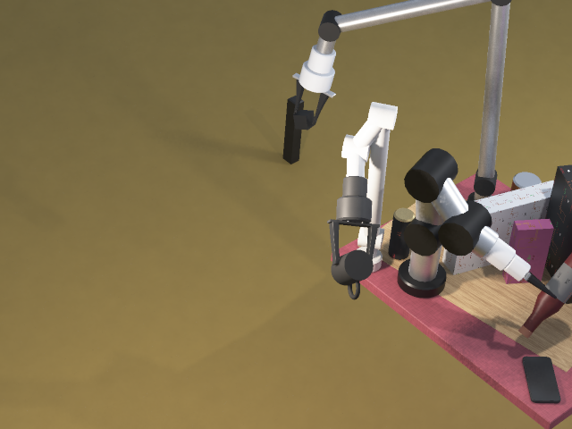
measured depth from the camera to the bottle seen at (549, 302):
3.26 m
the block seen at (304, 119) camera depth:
3.65 m
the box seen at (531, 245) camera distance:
3.44 m
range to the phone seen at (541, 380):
3.26 m
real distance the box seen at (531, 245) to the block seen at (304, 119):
0.67 m
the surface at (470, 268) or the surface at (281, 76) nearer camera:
the surface at (470, 268)
